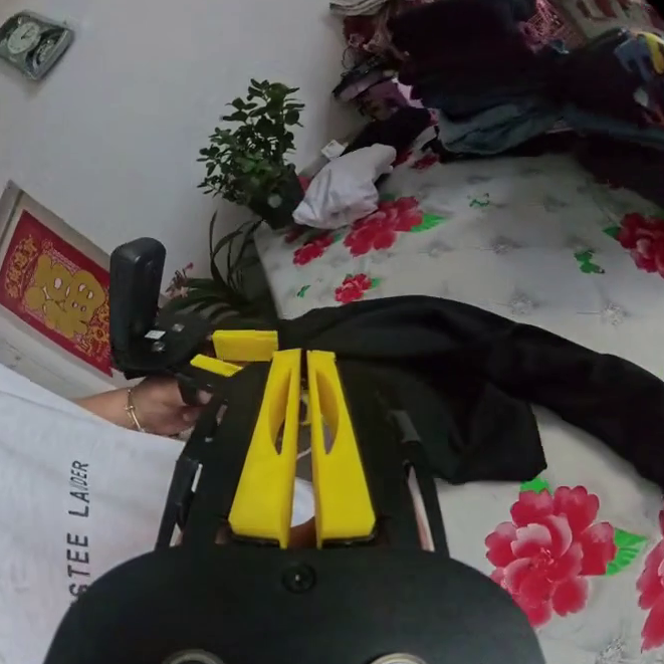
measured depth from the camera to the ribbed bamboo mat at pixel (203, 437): not in this picture
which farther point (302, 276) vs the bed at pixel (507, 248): point (302, 276)
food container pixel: not in view
